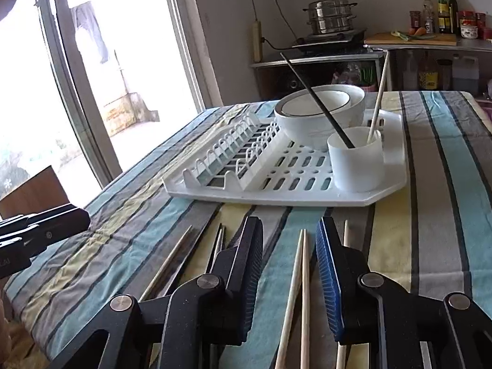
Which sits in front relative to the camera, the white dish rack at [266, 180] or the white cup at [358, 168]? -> I'd say the white cup.
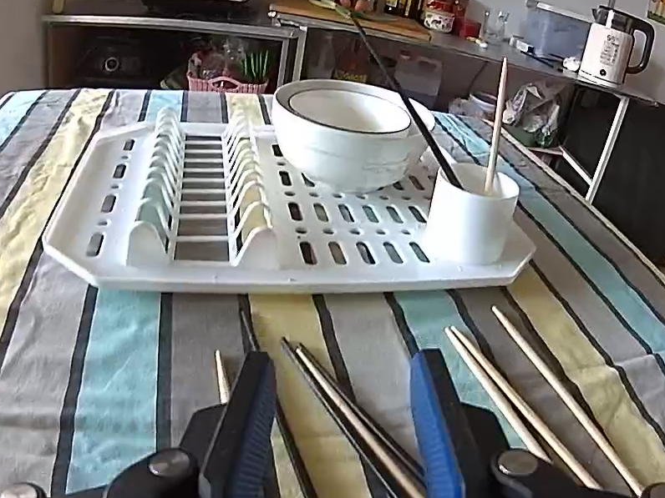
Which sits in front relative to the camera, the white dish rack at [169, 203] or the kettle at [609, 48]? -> I'd say the white dish rack.
